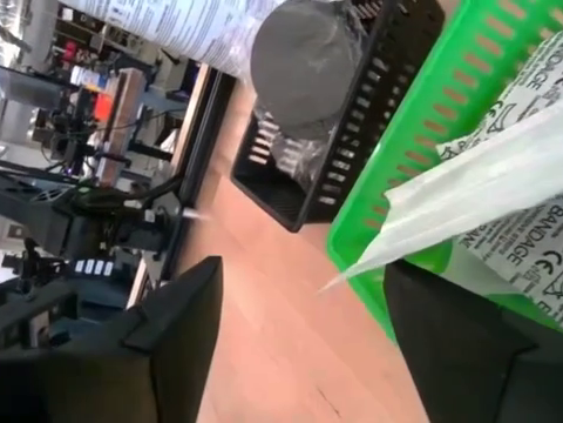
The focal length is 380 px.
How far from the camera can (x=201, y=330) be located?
0.084 metres

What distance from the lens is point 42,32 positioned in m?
3.971

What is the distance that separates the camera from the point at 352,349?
0.742 ft

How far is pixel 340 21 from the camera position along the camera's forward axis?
236 mm

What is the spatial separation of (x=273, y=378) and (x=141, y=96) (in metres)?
1.637

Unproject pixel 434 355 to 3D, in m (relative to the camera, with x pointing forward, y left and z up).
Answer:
(0.082, -0.033, -0.031)

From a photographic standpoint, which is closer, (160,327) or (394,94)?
(160,327)

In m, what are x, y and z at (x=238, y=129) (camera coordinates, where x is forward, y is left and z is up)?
(0.451, 0.051, 0.097)

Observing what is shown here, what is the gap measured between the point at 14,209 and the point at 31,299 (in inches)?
9.72

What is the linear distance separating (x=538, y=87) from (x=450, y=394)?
113 mm

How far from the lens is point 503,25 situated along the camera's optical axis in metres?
0.150

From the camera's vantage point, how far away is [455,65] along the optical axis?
153mm

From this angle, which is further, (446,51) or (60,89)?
(60,89)

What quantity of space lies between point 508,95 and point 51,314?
0.923 feet

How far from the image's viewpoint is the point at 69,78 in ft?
9.749

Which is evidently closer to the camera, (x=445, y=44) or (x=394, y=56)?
(x=445, y=44)

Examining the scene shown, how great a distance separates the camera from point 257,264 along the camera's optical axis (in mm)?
342
